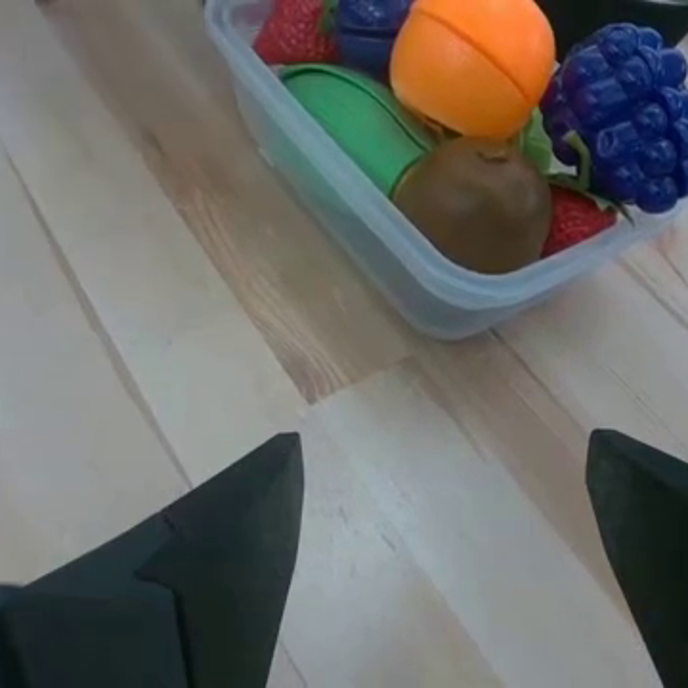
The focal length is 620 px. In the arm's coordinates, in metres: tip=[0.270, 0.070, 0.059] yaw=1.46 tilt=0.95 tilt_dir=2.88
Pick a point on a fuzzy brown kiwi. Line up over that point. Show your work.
Fuzzy brown kiwi: pixel (471, 203)
Going straight down, the gripper lands at: (362, 569)
Gap right in the picture ≈ 0.020 m
Gap up in the picture ≈ 0.094 m
Picture right, in the arm's axes = (cos(yaw), sin(yaw)) = (cos(1.46), sin(1.46)) = (0.111, 0.994)
Picture up, in the arm's axes = (-sin(yaw), cos(yaw)) = (-0.994, 0.111)
Move = gap right * picture right + gap up * picture up = 0.020 * (0.111, 0.994) + 0.094 * (-0.994, 0.111) = (-0.091, 0.030) m
Goal = tip + move = (0.270, 0.070) + (-0.091, 0.030) = (0.179, 0.100) m
Length of the move = sqrt((-0.091)^2 + 0.030^2) = 0.096 m
Lined up before the move (within 0.02 m)? 0.096 >= 0.02, so no
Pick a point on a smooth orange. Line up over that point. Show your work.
Smooth orange: pixel (473, 62)
Going straight down, the gripper lands at: (362, 569)
Gap right in the picture ≈ 0.016 m
Gap up in the picture ≈ 0.132 m
Picture right, in the arm's axes = (cos(yaw), sin(yaw)) = (cos(1.46), sin(1.46)) = (0.111, 0.994)
Picture up, in the arm's axes = (-sin(yaw), cos(yaw)) = (-0.994, 0.111)
Move = gap right * picture right + gap up * picture up = 0.016 * (0.111, 0.994) + 0.132 * (-0.994, 0.111) = (-0.129, 0.031) m
Goal = tip + move = (0.270, 0.070) + (-0.129, 0.031) = (0.141, 0.101) m
Length of the move = sqrt((-0.129)^2 + 0.031^2) = 0.133 m
Lined up before the move (within 0.02 m)? 0.133 >= 0.02, so no
